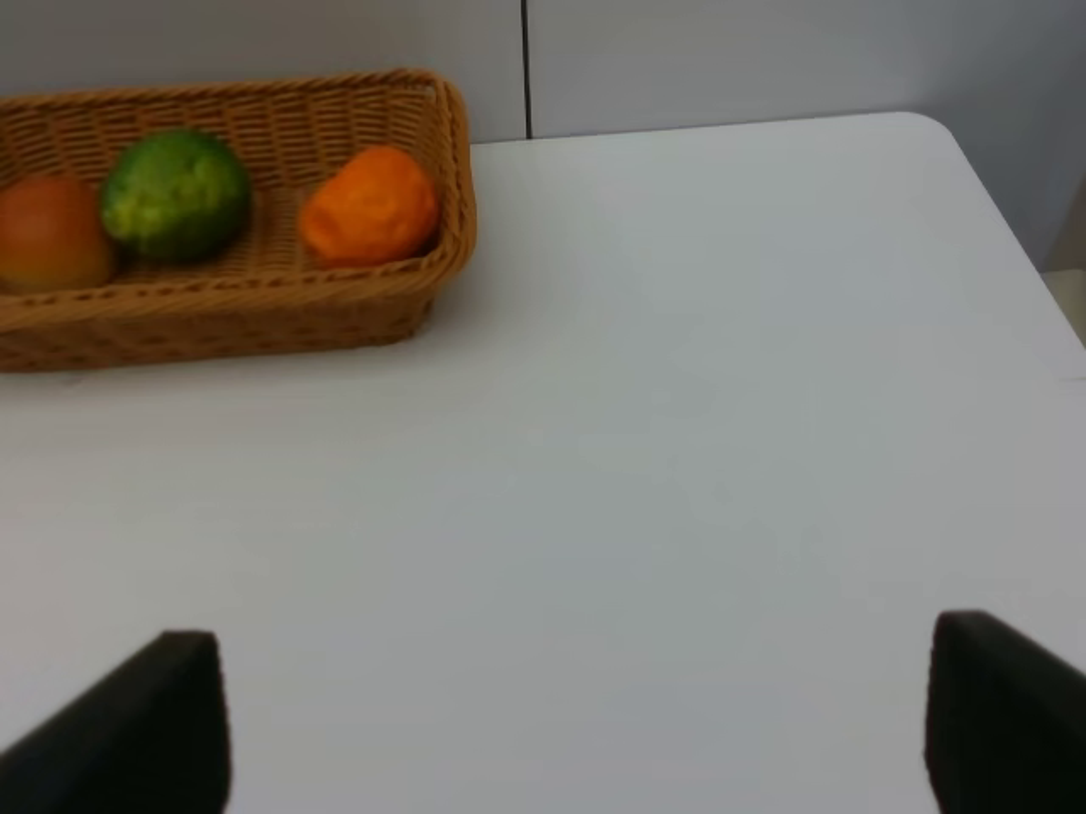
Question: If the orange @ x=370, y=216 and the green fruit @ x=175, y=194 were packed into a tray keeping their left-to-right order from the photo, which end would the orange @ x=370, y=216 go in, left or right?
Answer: right

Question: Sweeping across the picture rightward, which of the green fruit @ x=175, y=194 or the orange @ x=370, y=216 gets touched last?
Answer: the orange

